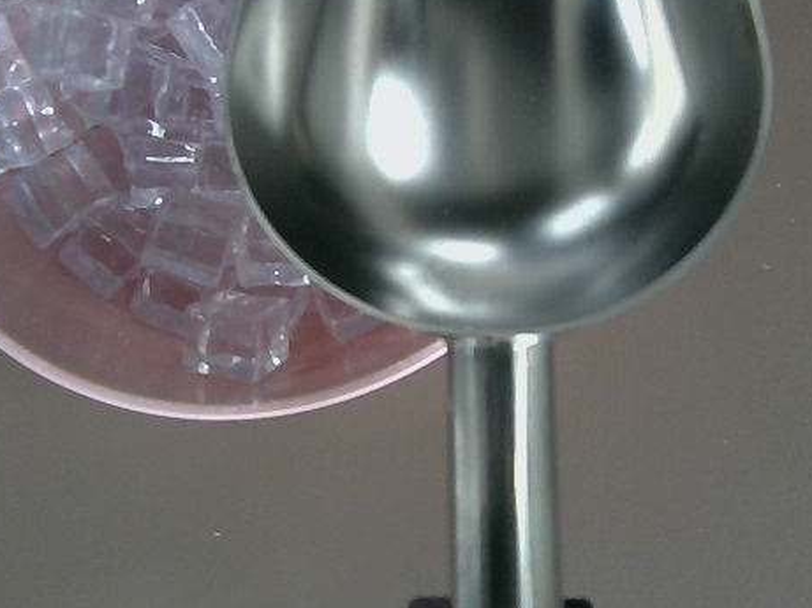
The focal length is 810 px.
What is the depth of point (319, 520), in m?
0.280
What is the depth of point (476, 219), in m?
0.131
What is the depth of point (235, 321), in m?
0.244
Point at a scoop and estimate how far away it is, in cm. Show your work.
Position in the image: (501, 145)
Edge pixels: (257, 206), (734, 200)
Span in pixels = √((734 - 257)² + (206 - 200)²) = 477 px
Physical span ≈ 8.4 cm
Depth = focal length × physical span / span in pixels = 810 × 8.4 / 477 = 14.3 cm
